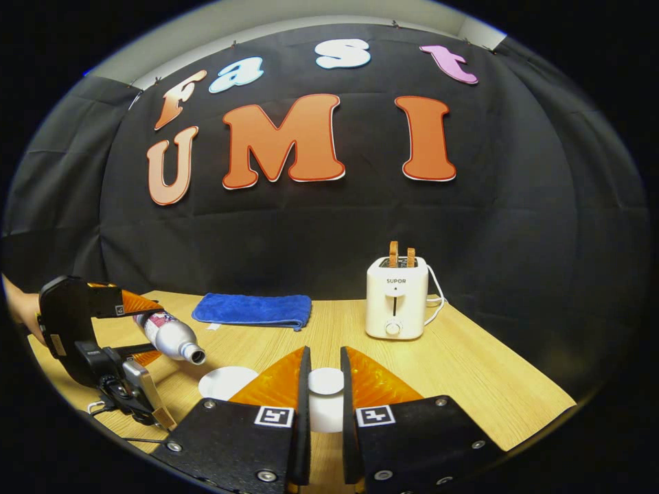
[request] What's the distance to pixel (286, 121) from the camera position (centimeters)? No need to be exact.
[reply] Close to 52 centimeters.
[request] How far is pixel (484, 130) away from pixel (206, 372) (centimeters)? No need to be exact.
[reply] About 91 centimeters, straight-line.
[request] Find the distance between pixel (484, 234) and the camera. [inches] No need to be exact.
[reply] The camera is 20 inches from pixel (484, 234).
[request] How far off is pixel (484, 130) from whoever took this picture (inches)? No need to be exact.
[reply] Its depth is about 16 inches.
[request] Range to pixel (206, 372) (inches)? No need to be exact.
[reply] About 11 inches.
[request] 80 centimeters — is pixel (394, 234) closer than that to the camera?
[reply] Yes.
